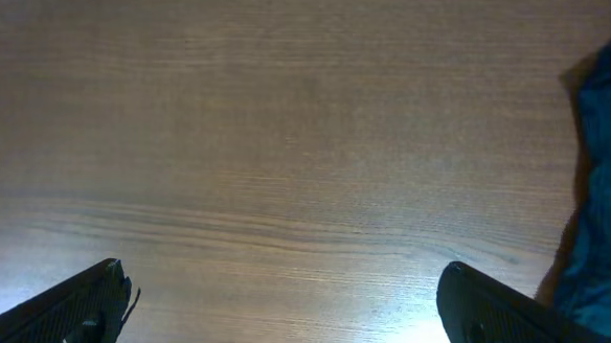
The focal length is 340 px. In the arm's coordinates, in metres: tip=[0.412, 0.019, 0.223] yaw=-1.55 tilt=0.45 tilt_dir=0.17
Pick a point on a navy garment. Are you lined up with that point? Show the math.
Navy garment: pixel (586, 300)
Where the gripper would land: (301, 193)
Gap right in the picture ≈ 0.240 m
Gap up in the picture ≈ -0.084 m
Picture right, in the arm's axes = (cos(yaw), sin(yaw)) = (cos(-1.55), sin(-1.55)) = (0.021, -1.000)
Picture up, in the arm's axes = (-sin(yaw), cos(yaw)) = (1.000, 0.021)
Move = gap right × picture right + gap up × picture up = 0.240 × (0.021, -1.000) + (-0.084) × (1.000, 0.021) = (-0.079, -0.242) m
New position = tip + move = (0.412, 0.019) + (-0.079, -0.242) = (0.333, -0.223) m
Distance to move = √((-0.079)² + (-0.242)²) = 0.255 m
Lined up (within 0.02 m)? 0.255 ≥ 0.02, so no
